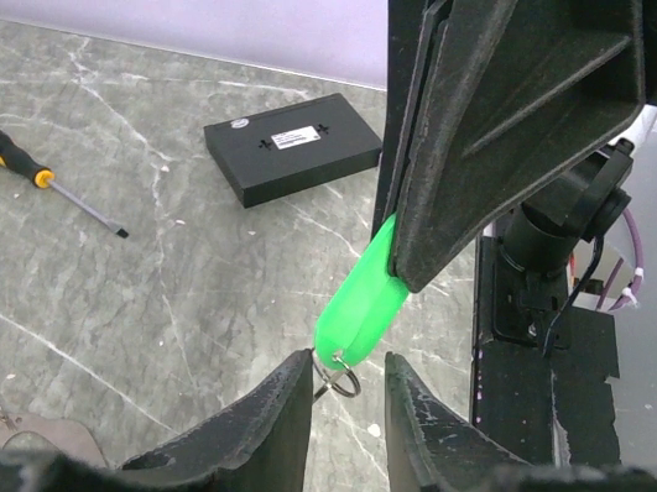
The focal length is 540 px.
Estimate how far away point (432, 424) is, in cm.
9.3
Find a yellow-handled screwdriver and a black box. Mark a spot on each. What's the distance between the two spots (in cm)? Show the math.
Yellow-handled screwdriver: pixel (32, 173), depth ≈ 49.1 cm
Black box: pixel (295, 145), depth ≈ 53.8 cm
Offset across the image ≈ 24.0 cm
Depth offset = 53.8 - 49.1 = 4.7 cm
Total distance = sqrt(offset across the image^2 + depth offset^2) = sqrt(24.0^2 + 4.7^2) = 24.5 cm
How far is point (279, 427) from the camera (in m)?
0.094
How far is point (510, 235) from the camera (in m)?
0.487
